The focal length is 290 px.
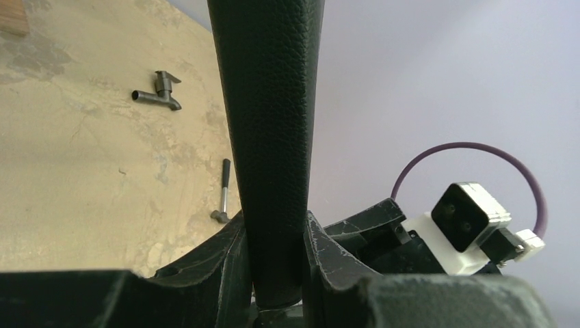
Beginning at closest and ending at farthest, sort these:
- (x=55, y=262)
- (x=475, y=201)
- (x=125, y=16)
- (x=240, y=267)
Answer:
(x=240, y=267), (x=475, y=201), (x=55, y=262), (x=125, y=16)

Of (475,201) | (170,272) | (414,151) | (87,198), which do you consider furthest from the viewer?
(414,151)

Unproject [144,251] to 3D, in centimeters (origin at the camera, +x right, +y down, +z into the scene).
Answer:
(-23.6, 13.4, 45.9)

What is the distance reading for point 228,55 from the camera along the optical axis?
0.236ft

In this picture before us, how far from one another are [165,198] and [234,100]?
50.6 centimetres

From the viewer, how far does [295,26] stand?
6.8 cm

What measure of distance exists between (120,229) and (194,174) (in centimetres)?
20.3

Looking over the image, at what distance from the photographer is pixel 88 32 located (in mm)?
488

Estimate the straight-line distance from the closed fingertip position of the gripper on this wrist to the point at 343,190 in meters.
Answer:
0.647

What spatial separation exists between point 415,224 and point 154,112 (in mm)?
517

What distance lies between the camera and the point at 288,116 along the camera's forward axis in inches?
3.20

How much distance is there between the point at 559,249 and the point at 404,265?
1.943 feet

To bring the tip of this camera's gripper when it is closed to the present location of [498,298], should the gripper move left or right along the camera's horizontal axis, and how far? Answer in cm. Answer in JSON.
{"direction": "right", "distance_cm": 3.0}

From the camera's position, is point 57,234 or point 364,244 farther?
point 57,234

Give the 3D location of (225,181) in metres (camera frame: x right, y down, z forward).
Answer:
(-0.163, 0.035, 0.691)

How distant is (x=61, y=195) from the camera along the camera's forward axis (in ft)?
1.241

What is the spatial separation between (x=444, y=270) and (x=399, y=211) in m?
0.053

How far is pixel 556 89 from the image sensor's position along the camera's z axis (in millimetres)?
605

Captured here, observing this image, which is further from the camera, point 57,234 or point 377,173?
point 377,173

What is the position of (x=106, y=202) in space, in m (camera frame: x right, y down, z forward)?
(-0.277, 0.053, 0.429)

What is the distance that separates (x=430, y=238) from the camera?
0.236m

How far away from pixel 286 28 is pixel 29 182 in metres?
0.429

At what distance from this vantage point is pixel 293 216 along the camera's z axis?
10.1cm

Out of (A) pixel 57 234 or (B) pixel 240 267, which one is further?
(A) pixel 57 234

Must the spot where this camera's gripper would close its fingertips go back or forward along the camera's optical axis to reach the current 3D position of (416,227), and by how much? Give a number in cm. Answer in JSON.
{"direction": "forward", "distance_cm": 9.6}

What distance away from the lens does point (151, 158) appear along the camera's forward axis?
52.7cm

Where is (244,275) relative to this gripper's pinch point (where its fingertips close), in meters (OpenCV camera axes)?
(-0.009, 0.013, -0.048)
